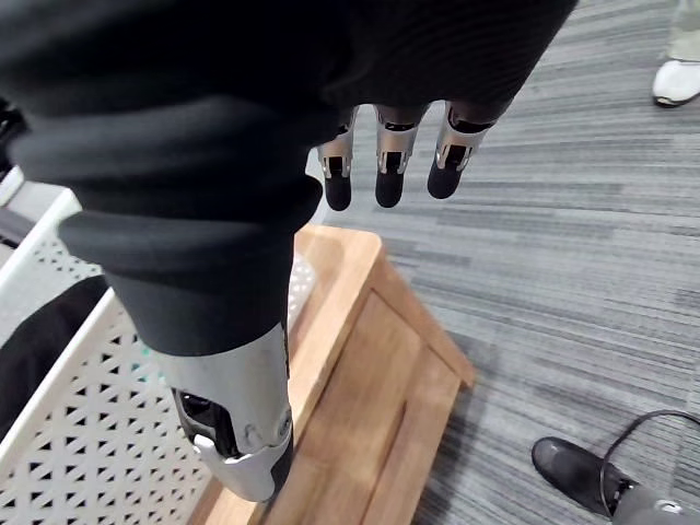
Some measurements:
**I'm wondering how far the surface at 620,93 is from the surface at 469,219. Reply in plain English.**
The segment joining the surface at 469,219 and the surface at 620,93 has a length of 0.457 m.

**What's the range from the camera to the surface at 120,476? Reply in plain English.**
The surface at 120,476 appears at a camera distance of 0.206 m.

**Find the depth of the surface at 511,422. Reply in plain English.**
The surface at 511,422 lies at roughly 0.563 m from the camera.

